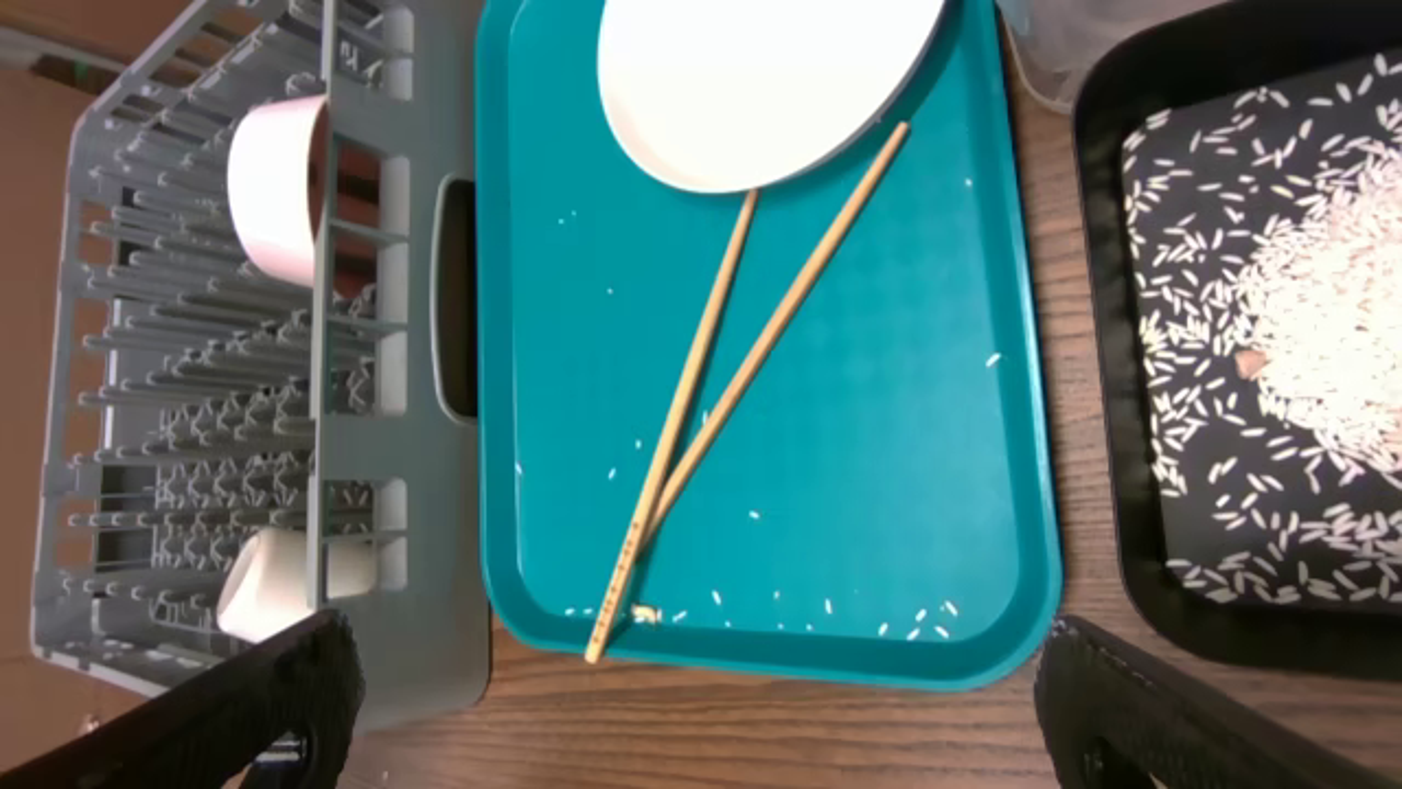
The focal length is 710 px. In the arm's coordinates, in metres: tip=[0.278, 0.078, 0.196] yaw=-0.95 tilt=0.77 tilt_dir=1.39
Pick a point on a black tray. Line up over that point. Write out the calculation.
Black tray: pixel (1254, 42)
Going straight down, the gripper lands at: (1001, 534)
Error right in the picture ≈ 0.080 m
Error up in the picture ≈ 0.152 m
Picture right, in the arm's axes = (cos(yaw), sin(yaw)) = (cos(-0.95), sin(-0.95)) = (0.582, -0.813)
Picture up, in the arm's axes = (-sin(yaw), cos(yaw)) = (0.813, 0.582)
Move = error right * picture right + error up * picture up = 0.080 * (0.582, -0.813) + 0.152 * (0.813, 0.582) = (0.170, 0.023) m
Target = tip + move = (0.278, 0.078) + (0.170, 0.023) = (0.448, 0.101) m
Length of the move = sqrt(0.170^2 + 0.023^2) = 0.172 m
Lined up to begin with (within 0.02 m)? 0.172 >= 0.02, so no
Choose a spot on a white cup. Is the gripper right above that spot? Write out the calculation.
White cup: pixel (266, 605)
Going straight down, the gripper lands at: (1001, 534)
Error right in the picture ≈ -0.334 m
Error up in the picture ≈ -0.051 m
Picture right, in the arm's axes = (cos(yaw), sin(yaw)) = (cos(-0.95), sin(-0.95)) = (0.582, -0.813)
Picture up, in the arm's axes = (-sin(yaw), cos(yaw)) = (0.813, 0.582)
Move = error right * picture right + error up * picture up = -0.334 * (0.582, -0.813) + (-0.051) * (0.813, 0.582) = (-0.236, 0.242) m
Target = tip + move = (0.278, 0.078) + (-0.236, 0.242) = (0.042, 0.320) m
Length of the move = sqrt((-0.236)^2 + 0.242^2) = 0.338 m
Lined up (within 0.02 m)? 0.338 >= 0.02, so no
